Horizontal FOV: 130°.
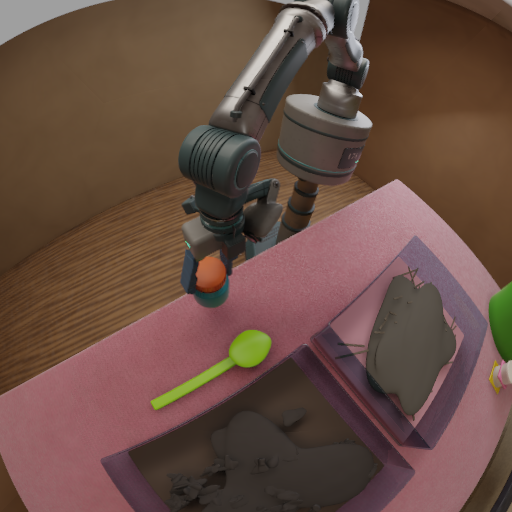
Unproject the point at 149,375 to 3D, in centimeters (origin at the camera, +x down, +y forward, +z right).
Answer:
(28.5, 44.5, -25.4)

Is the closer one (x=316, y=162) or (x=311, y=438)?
(x=311, y=438)

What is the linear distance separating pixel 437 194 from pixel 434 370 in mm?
1965

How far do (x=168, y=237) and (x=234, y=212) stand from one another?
1476 millimetres

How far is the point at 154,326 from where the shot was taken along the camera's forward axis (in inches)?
20.34

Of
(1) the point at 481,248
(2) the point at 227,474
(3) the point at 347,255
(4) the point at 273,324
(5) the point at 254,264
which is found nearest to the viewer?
(2) the point at 227,474

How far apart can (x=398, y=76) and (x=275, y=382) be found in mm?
2483

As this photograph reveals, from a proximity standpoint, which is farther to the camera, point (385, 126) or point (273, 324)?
point (385, 126)

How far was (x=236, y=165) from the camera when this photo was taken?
0.215 m

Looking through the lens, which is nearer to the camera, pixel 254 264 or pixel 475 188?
pixel 254 264

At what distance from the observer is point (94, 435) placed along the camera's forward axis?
323mm

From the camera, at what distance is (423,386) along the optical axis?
401mm

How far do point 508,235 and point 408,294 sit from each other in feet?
6.141

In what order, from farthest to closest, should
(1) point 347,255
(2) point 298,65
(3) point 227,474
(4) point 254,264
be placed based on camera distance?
(1) point 347,255 → (4) point 254,264 → (3) point 227,474 → (2) point 298,65

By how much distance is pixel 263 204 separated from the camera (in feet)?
1.104

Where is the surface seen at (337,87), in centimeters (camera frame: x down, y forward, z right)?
(-56.0, 57.0, 27.1)

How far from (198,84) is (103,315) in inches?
72.84

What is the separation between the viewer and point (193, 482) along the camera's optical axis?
0.878 ft

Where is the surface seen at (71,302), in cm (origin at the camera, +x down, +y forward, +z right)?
(33.3, 121.7, -132.3)

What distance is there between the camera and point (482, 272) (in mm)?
743

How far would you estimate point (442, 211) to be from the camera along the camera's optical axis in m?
1.652

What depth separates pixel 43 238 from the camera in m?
1.391

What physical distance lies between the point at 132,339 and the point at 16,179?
170.1cm
